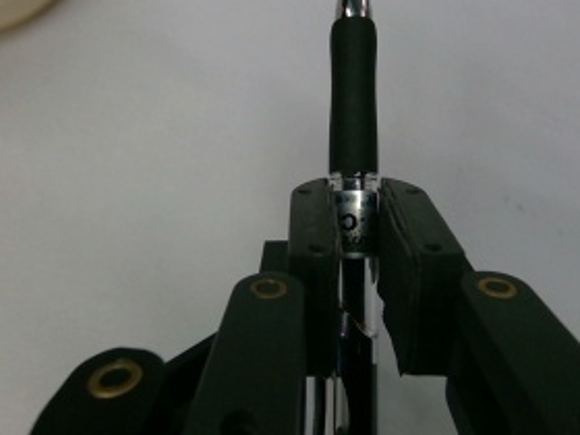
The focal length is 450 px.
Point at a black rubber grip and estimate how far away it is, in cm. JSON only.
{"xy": [353, 34], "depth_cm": 9.9}
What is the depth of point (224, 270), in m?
0.152
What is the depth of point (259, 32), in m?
0.185
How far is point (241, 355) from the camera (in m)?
0.055
